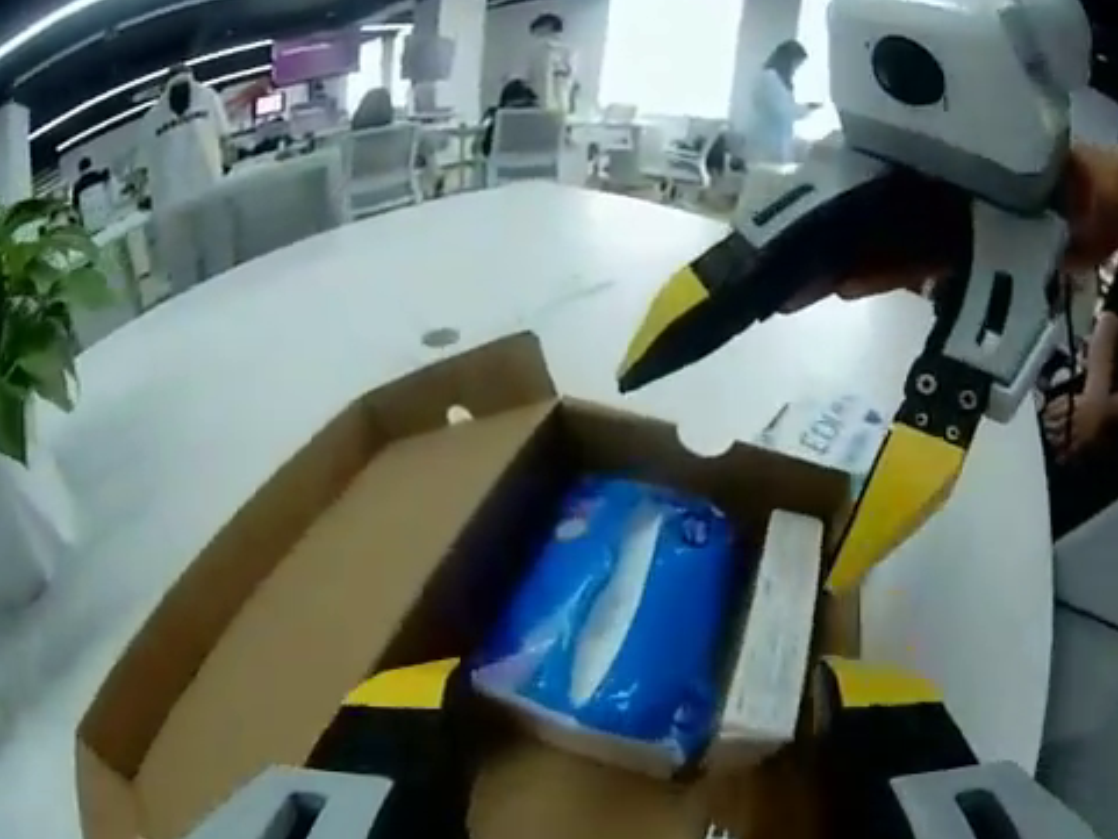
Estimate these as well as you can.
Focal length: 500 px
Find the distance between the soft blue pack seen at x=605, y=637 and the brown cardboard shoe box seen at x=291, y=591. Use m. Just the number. 0.165
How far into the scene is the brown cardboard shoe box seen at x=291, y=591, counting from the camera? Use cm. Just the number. 20.3
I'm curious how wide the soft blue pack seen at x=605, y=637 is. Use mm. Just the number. 86
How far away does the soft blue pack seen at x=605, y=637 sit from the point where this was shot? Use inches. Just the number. 7.2
